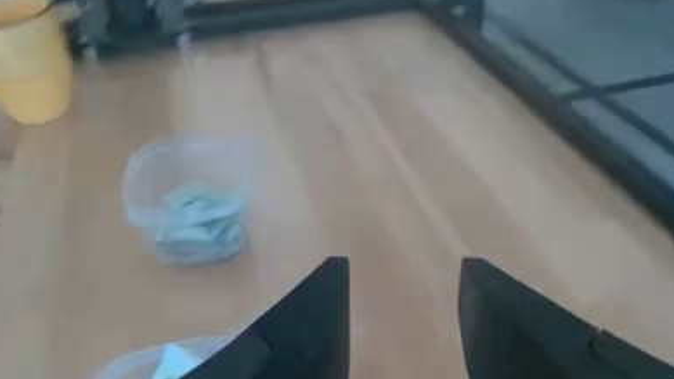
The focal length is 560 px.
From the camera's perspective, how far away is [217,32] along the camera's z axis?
0.71m

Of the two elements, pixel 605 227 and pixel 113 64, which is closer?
pixel 605 227

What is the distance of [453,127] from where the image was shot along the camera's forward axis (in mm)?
525

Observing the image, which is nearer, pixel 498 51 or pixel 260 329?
pixel 260 329

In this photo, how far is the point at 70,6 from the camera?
68.9cm

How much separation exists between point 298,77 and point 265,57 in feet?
0.21

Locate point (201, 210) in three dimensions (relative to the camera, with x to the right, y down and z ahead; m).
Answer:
(-0.097, 0.015, 0.408)

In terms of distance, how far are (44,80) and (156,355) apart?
0.36 metres

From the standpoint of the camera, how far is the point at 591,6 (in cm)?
320.1

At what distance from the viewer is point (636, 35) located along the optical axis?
286.8cm

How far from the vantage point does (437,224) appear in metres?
0.42

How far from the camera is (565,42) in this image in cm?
281.5

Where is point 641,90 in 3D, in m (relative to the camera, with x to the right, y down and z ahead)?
(1.329, -0.429, 2.420)

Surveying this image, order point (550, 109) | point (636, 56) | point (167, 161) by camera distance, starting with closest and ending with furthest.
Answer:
point (167, 161), point (550, 109), point (636, 56)

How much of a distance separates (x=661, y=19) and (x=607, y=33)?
0.40 meters

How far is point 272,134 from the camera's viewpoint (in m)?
0.52

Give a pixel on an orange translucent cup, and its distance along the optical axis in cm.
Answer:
(16, 54), 49.9 cm

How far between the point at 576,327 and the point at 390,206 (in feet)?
1.18
